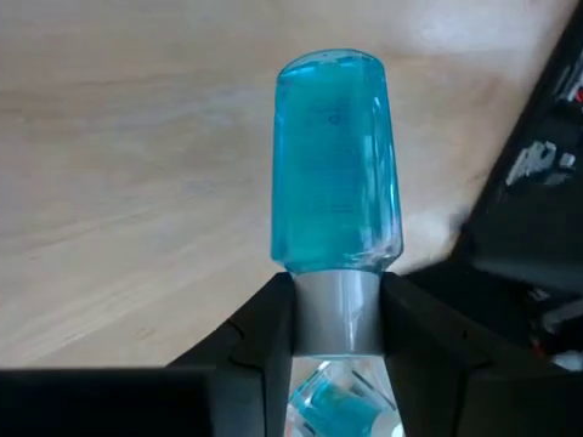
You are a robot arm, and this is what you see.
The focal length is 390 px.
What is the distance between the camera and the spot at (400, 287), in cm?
Roughly 9.3 cm from the viewpoint.
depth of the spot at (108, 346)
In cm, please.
It's about 15.8 cm away.
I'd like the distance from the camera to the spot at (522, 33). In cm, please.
About 32.8 cm.
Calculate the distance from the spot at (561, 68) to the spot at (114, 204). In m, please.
~0.485 m
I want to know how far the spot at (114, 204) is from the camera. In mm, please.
Close to 127 mm.
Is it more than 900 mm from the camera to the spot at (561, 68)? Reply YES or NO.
NO
